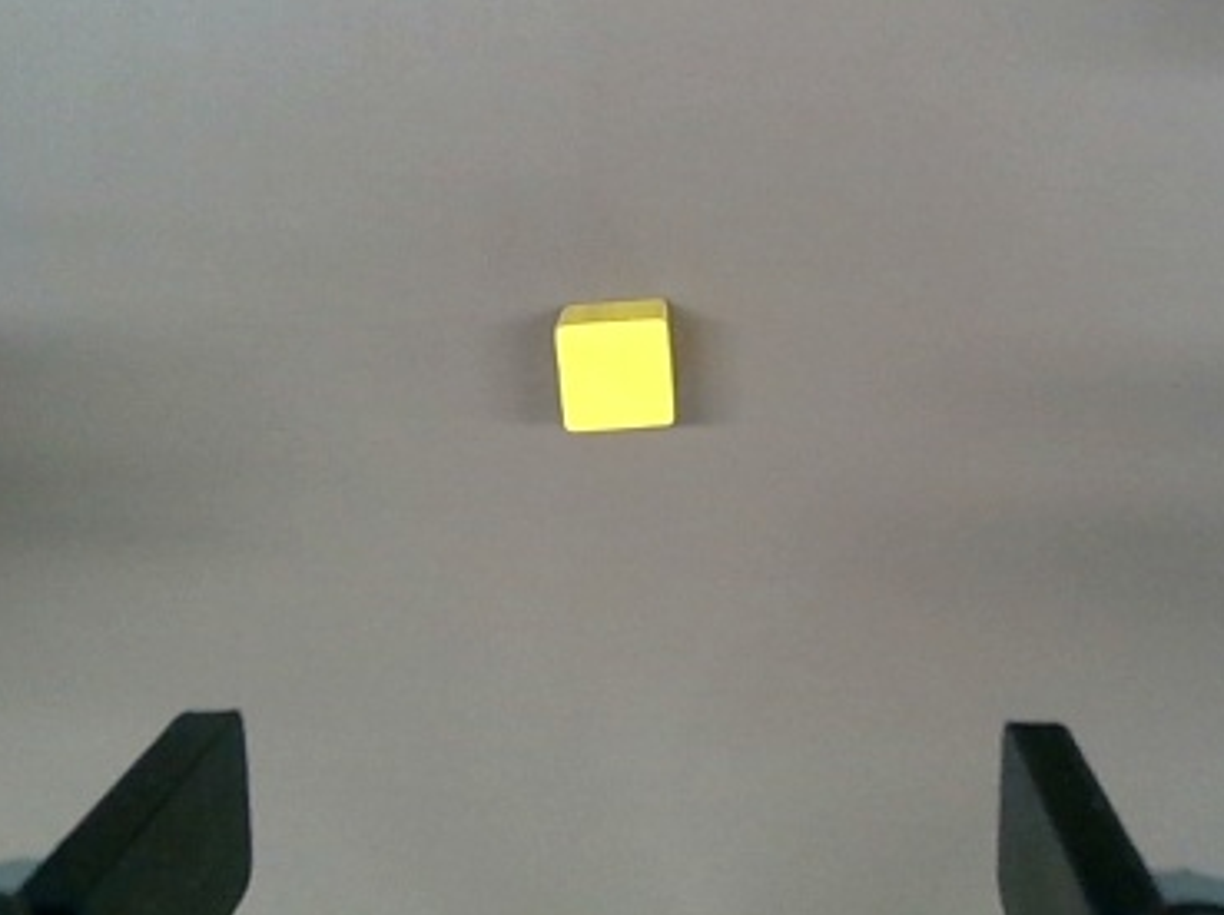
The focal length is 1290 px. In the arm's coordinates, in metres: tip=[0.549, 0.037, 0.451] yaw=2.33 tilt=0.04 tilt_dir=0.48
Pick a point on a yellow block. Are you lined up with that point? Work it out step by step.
Yellow block: at (618, 372)
Going straight down, the gripper lands at: (700, 265)
Gap right in the picture ≈ -0.036 m
Gap up in the picture ≈ -0.039 m
Picture right, in the arm's axes = (cos(yaw), sin(yaw)) = (cos(2.33), sin(2.33)) = (-0.688, 0.725)
Picture up, in the arm's axes = (-sin(yaw), cos(yaw)) = (-0.725, -0.688)
Move = gap right × picture right + gap up × picture up = -0.036 × (-0.688, 0.725) + (-0.039) × (-0.725, -0.688) = (0.053, 0.001) m
New position = tip + move = (0.549, 0.037) + (0.053, 0.001) = (0.602, 0.038) m
Distance to move = √(0.053² + 0.001²) = 0.053 m
Lined up (within 0.02 m)? 0.053 ≥ 0.02, so no
